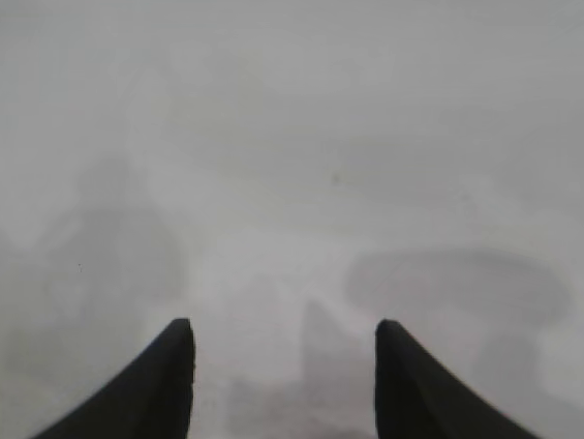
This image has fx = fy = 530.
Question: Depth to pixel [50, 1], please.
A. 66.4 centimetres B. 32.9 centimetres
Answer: B

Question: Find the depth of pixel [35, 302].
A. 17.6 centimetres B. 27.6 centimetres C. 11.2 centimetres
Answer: B

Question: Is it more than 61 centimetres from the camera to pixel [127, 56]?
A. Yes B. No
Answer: B

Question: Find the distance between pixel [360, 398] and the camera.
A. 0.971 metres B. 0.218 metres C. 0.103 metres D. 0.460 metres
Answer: B

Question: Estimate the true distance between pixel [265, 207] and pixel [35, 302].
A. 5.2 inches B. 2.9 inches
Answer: A

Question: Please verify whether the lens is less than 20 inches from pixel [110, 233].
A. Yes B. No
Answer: A

